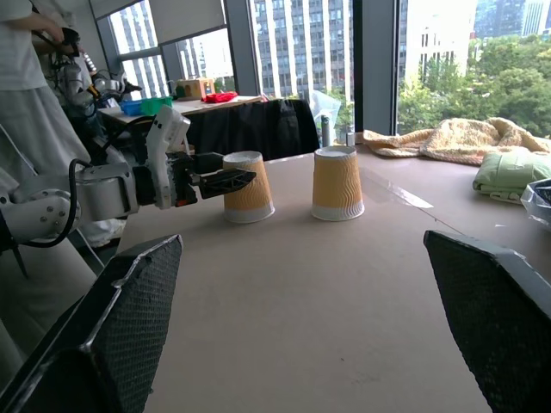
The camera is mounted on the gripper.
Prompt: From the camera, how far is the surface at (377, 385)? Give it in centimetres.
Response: 22.7 cm

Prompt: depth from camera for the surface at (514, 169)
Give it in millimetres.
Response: 435 mm

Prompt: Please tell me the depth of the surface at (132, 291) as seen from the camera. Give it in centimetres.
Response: 7.0 cm

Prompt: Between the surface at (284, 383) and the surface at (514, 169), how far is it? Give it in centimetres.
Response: 40.0 cm

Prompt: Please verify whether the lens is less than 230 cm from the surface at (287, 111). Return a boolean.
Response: true

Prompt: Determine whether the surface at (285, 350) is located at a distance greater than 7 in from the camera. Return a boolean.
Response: true

